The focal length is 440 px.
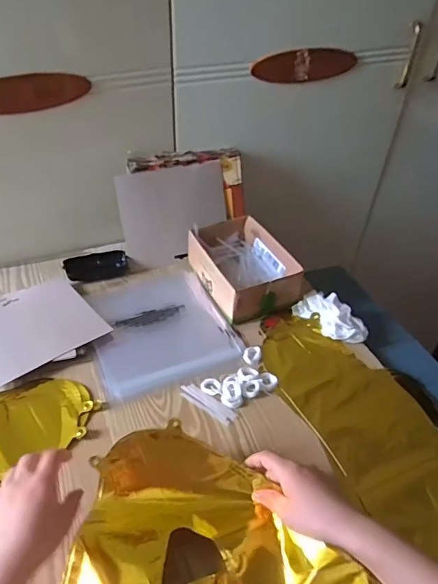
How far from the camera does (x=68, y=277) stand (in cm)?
76.8

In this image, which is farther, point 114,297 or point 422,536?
point 114,297

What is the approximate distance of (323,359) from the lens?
65.8 cm

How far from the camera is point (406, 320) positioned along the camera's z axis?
141.2cm

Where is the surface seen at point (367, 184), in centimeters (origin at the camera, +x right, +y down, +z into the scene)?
(32.4, -23.0, 102.9)

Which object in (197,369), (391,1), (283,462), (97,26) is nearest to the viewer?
(283,462)

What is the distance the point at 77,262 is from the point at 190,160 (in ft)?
0.89

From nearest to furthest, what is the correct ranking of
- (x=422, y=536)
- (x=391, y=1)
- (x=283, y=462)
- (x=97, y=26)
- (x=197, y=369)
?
(x=283, y=462) → (x=422, y=536) → (x=197, y=369) → (x=97, y=26) → (x=391, y=1)

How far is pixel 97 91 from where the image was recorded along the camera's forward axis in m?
0.72

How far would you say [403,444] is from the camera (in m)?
0.55

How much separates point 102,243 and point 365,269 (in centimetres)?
86.3

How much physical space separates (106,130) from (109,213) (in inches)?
5.56

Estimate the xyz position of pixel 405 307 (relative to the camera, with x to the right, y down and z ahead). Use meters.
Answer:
(0.571, 0.056, 1.406)

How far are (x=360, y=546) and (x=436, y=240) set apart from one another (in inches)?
45.02

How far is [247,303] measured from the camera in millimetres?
694

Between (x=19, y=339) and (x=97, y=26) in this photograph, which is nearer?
(x=19, y=339)

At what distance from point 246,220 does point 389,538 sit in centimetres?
58.2

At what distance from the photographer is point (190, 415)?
575 millimetres

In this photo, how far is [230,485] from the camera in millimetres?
458

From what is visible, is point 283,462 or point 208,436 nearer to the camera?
point 283,462

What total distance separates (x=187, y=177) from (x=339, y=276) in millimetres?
320

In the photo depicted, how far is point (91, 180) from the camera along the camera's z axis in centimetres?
79.0

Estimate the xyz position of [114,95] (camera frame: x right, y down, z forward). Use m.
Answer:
(-0.169, -0.309, 0.739)
